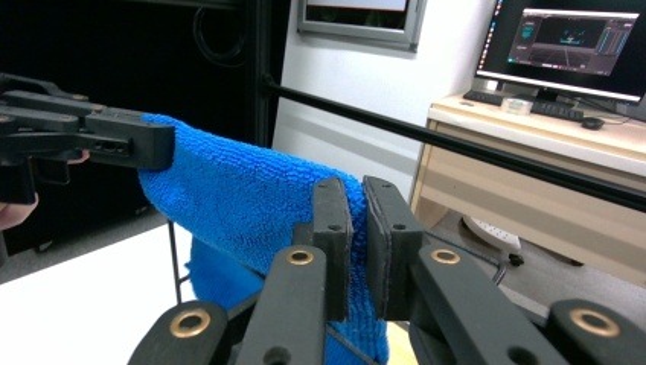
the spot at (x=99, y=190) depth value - 140.7 centimetres.
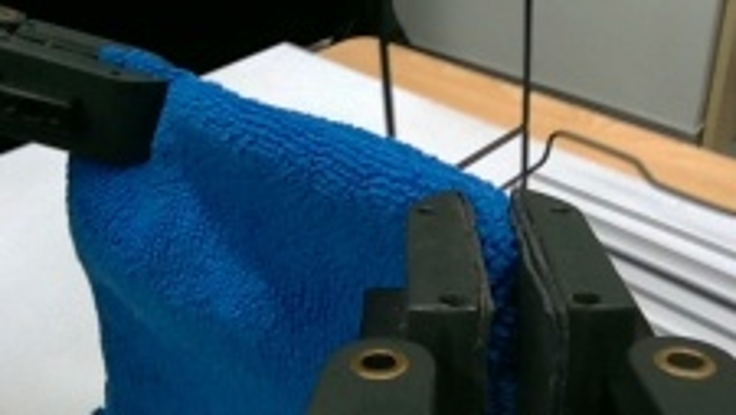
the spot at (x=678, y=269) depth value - 38.6 centimetres.
